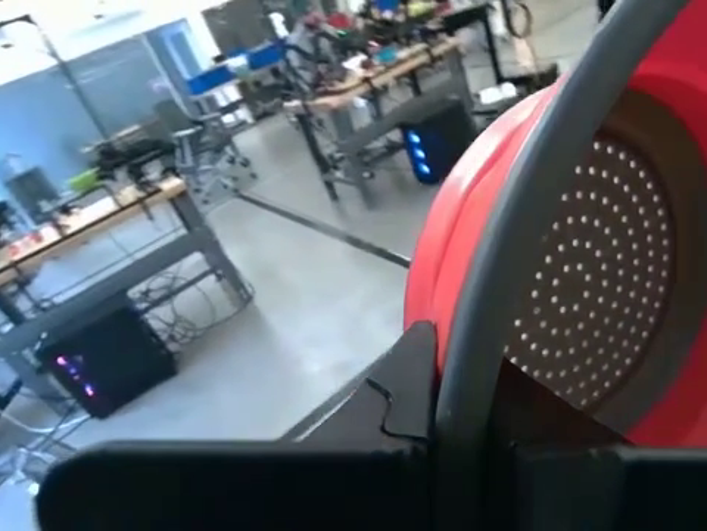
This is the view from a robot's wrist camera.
Less than 1m between the lens and the spot at (x=9, y=396)? Return JSON. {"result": false}
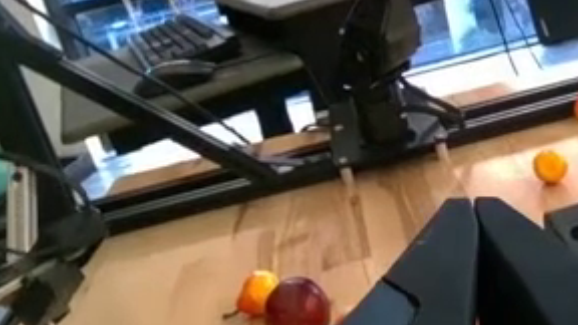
Less than 0.3m between the lens and the spot at (x=320, y=223)? Return JSON. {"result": false}
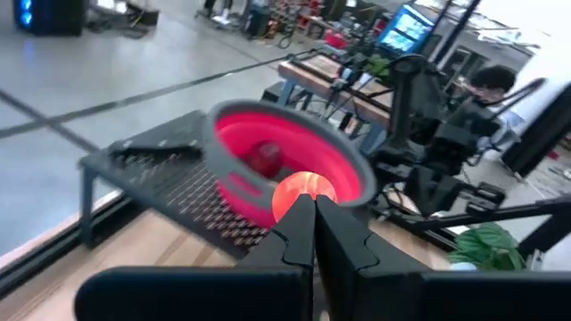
Less than 1.4m between the lens and the spot at (x=223, y=87)? Return JSON. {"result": false}
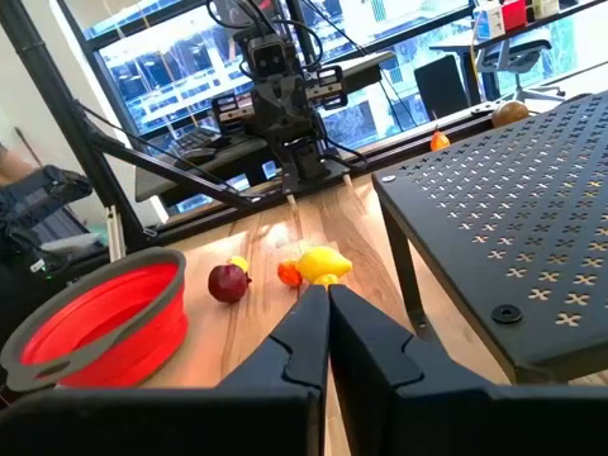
Less than 0.33m between the lens and the spot at (x=209, y=233)? Return JSON. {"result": false}
